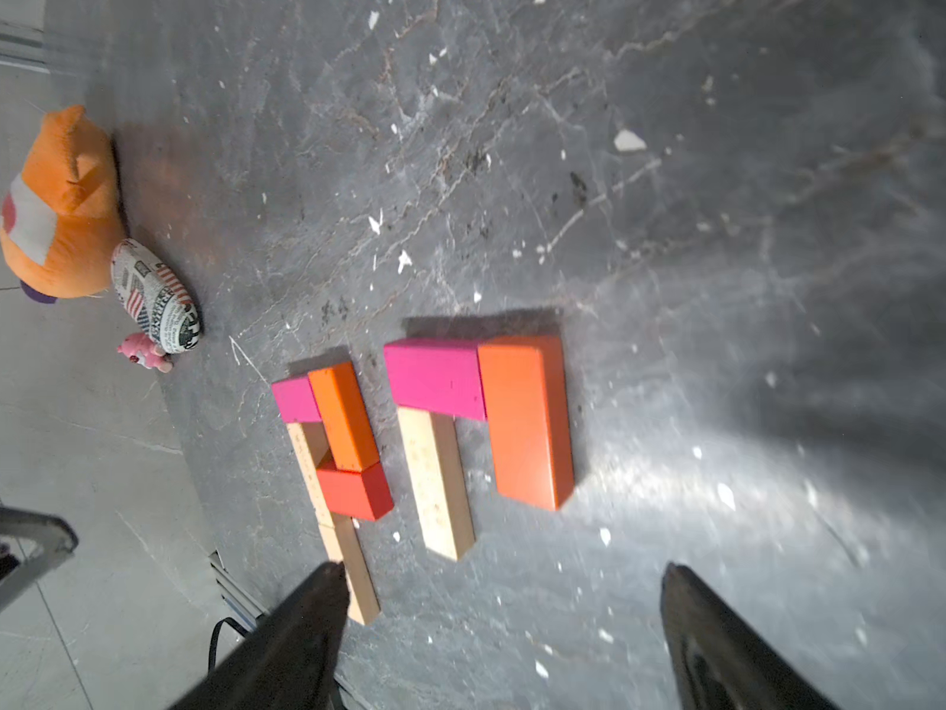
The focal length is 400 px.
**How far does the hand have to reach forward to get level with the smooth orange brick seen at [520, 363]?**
About 6.5 centimeters.

